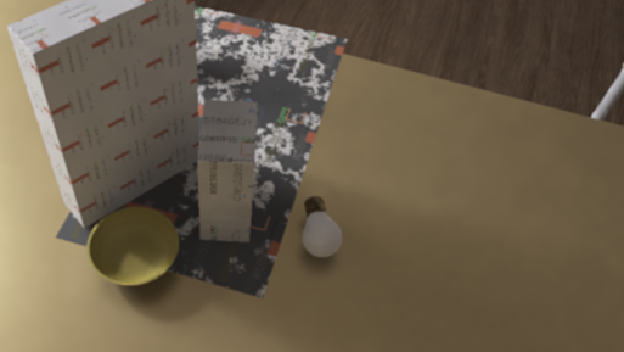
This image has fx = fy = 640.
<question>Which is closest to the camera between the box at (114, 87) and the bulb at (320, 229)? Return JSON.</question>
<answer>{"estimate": "box"}</answer>
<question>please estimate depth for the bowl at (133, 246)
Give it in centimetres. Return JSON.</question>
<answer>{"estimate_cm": 77.7}</answer>
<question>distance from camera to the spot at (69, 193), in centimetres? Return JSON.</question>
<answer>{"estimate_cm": 74.8}</answer>
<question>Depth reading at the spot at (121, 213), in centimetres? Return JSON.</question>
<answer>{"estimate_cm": 77.7}</answer>
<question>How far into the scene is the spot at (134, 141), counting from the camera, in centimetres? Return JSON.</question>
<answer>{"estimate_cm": 75.1}</answer>
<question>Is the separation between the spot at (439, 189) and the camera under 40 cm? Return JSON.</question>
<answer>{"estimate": false}</answer>
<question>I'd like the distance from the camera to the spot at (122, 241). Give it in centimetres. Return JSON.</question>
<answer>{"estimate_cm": 77.9}</answer>
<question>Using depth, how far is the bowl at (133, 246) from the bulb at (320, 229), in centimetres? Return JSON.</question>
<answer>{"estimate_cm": 23.4}</answer>
